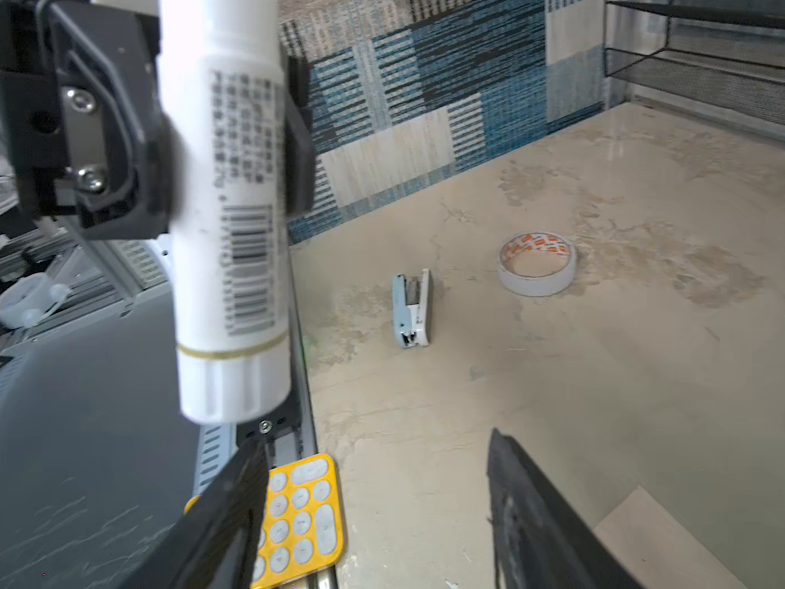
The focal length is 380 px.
From the camera's perspective, is 'to the left of the envelope at (665,539)' a wrong description of where the white glue stick at (225,175) is?
Answer: no
Sweeping a sheet leftward across the whole view, which ends up covered last: the small stapler at (411,307) or the tape roll at (536,263)?
Answer: the small stapler
Once the image is turned upside down by a half-turn rotation, is the tape roll at (536,263) on the right or left of the white glue stick at (225,175)?
Answer: left
In a camera coordinate system whose z axis points into the scene, would the white glue stick at (225,175) sit at a higher z than the tape roll at (536,263)?
Answer: no
Reading the camera's view from left to right, is the gripper reached before the small stapler at (411,307)?
Answer: yes
Suppose the image were accidentally flipped left-to-right. On which side of centre would the envelope at (665,539) then be, left or right?
Answer: left
